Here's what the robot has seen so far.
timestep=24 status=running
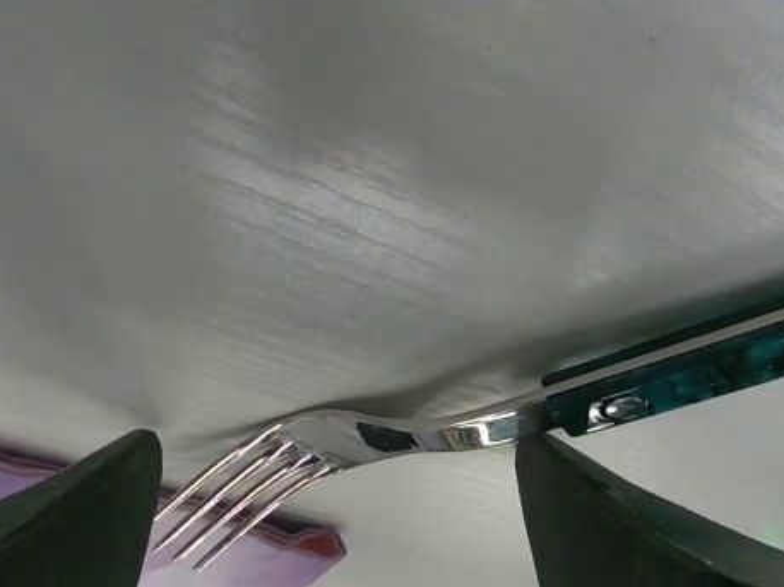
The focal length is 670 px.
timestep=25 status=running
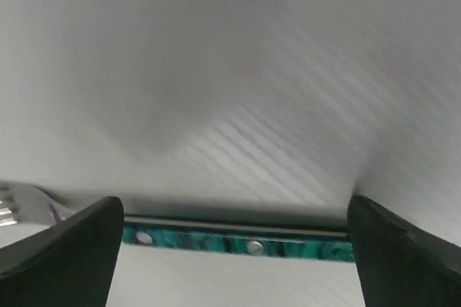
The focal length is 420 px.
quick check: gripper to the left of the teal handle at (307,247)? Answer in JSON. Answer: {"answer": true}
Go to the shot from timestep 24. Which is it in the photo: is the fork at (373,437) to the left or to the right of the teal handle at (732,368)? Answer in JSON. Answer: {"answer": "left"}
